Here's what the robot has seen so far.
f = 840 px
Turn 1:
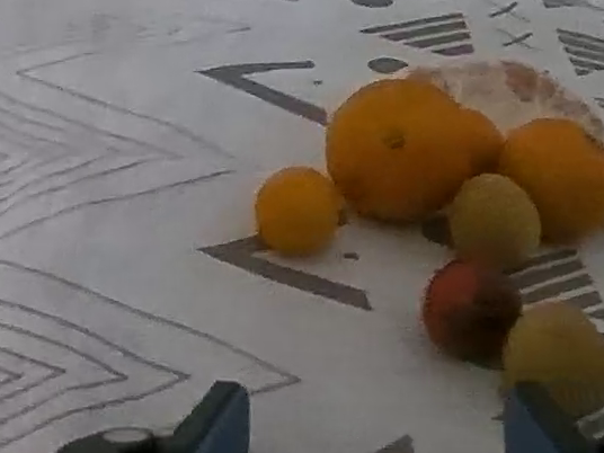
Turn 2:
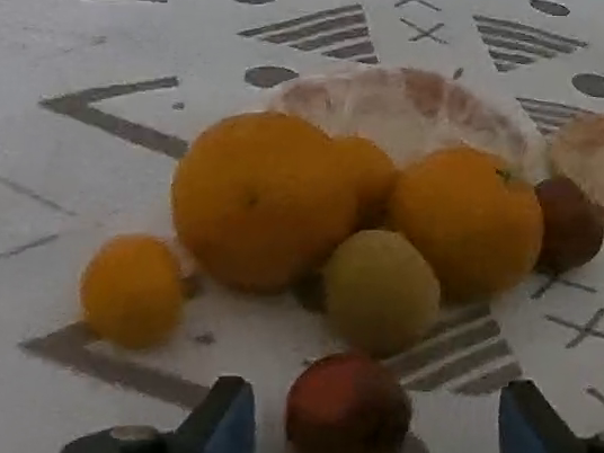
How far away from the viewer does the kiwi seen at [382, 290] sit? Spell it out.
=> eighteen centimetres
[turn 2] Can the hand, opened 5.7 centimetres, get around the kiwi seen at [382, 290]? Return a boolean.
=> true
